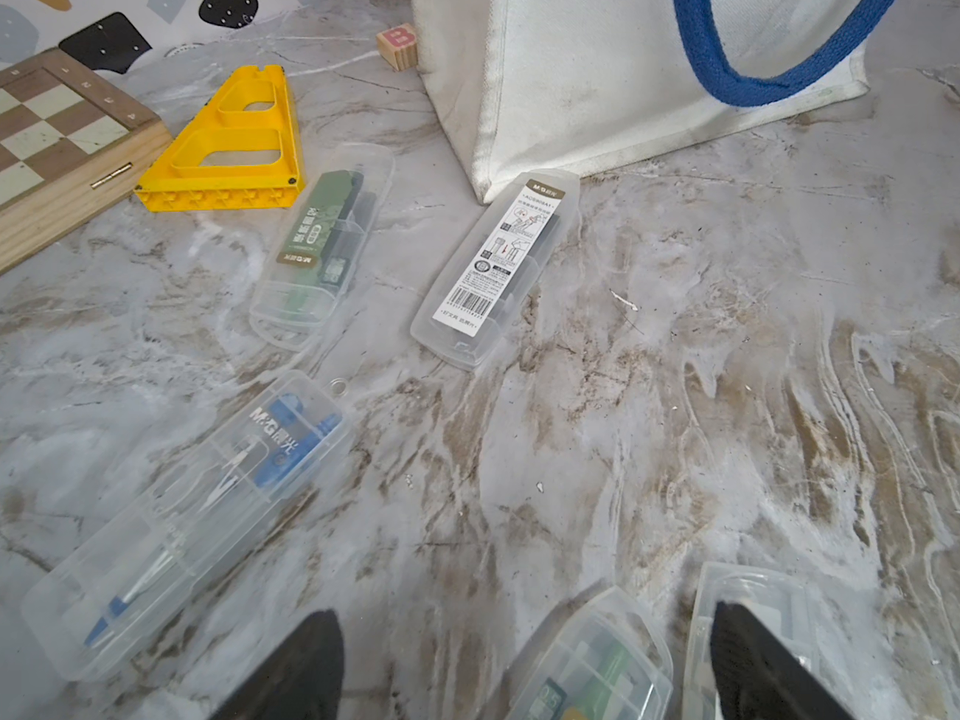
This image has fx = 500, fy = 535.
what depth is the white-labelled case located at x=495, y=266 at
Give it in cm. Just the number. 26.2
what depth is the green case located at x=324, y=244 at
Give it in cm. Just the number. 26.9
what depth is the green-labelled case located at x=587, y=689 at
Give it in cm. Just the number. 17.6
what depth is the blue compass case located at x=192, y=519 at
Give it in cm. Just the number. 20.3
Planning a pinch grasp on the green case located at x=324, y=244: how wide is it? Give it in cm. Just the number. 4.1
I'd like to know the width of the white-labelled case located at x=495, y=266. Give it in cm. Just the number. 4.6
